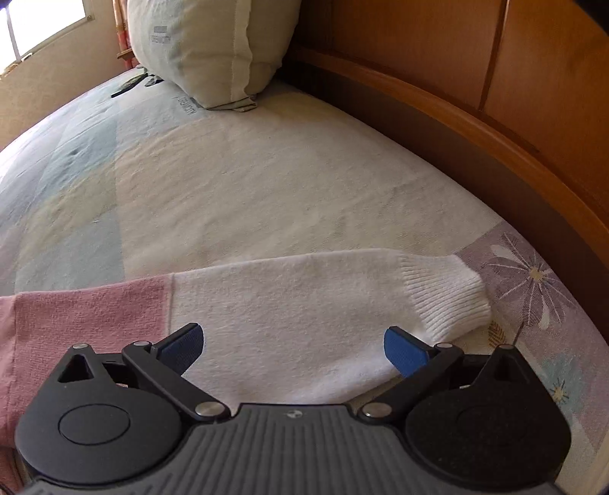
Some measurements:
### Please determine how far apart the ribbed white cuff @ 445,297 and the wooden headboard @ 495,126 are. Give it in mm. Roughly is fine.
177

### Please determine how far apart the spot at pixel 428,411 and the spot at pixel 150,166 are. Give it in mm. Roughly is fine.
356

### Please determine how far apart the spot at pixel 216,210 and the spot at pixel 267,334 are. Give it in mm. Roughly is fine.
128

### Please determine how far apart the spot at pixel 270,260 and the spot at pixel 405,98 are. Give it in mm. Roughly is fine.
229

### i need the depth for the wooden headboard @ 495,126
Give it in mm. Roughly is fine.
192

### How far away from the viewer does the spot at pixel 267,334 sit in mm? Roughly is fine.
165

